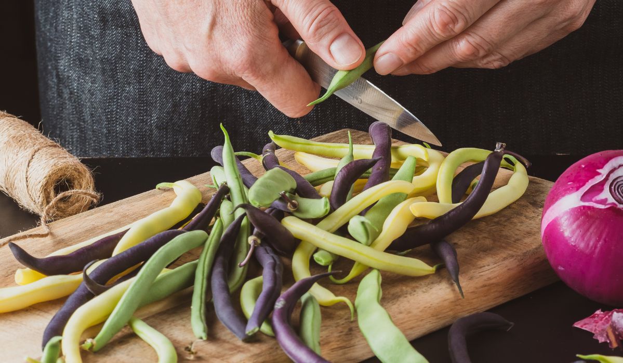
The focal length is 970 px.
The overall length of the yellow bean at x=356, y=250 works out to 91mm.
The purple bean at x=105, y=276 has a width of 9mm.
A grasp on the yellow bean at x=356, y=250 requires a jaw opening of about 10mm.
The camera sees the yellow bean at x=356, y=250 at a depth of 549mm.
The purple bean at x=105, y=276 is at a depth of 539mm.
